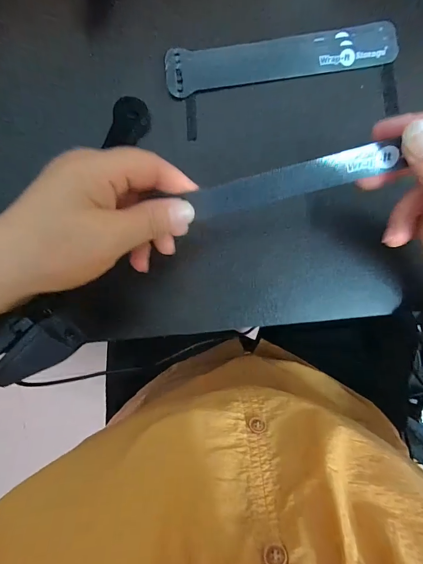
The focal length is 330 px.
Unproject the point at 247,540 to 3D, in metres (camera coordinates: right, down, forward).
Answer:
(0.022, 0.156, 0.198)

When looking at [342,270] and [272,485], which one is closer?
[272,485]

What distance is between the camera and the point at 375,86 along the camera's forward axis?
0.942 ft

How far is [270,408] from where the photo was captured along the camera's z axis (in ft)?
0.86

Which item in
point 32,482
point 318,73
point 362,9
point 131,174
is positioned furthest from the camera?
point 362,9

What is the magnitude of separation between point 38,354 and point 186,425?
0.378ft

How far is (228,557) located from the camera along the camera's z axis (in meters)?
0.19

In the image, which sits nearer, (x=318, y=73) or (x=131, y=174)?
(x=131, y=174)

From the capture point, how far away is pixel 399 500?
0.676 feet

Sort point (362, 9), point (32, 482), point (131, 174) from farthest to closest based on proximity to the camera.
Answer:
point (362, 9), point (32, 482), point (131, 174)

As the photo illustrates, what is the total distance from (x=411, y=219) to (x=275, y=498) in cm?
20.3

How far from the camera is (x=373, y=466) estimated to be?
222 mm

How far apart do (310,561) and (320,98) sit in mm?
345

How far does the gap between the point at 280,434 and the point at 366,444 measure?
61 millimetres

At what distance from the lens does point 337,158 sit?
0.20m

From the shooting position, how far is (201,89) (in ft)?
0.96

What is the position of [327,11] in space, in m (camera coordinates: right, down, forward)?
(0.129, -0.300, 0.362)

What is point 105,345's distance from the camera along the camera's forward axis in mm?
509

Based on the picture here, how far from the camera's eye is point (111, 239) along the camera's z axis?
0.20m

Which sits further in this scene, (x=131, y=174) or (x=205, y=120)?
(x=205, y=120)

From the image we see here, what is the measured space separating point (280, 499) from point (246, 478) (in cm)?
2.5

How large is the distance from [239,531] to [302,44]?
14.86 inches

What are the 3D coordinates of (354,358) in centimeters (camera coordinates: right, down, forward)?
(33.0, 17.6, 75.1)
